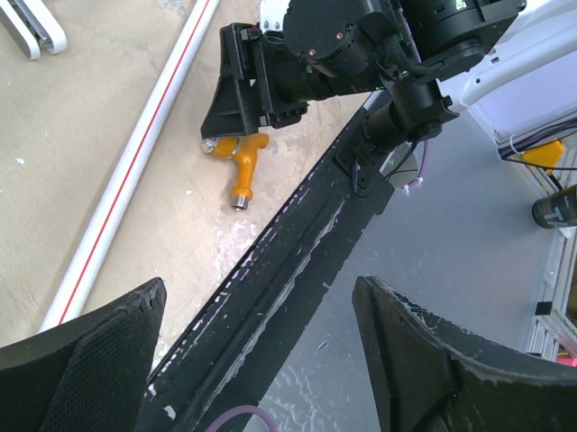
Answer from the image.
* **finger-to-orange faucet at <235, 148> gap:** 33.7 cm
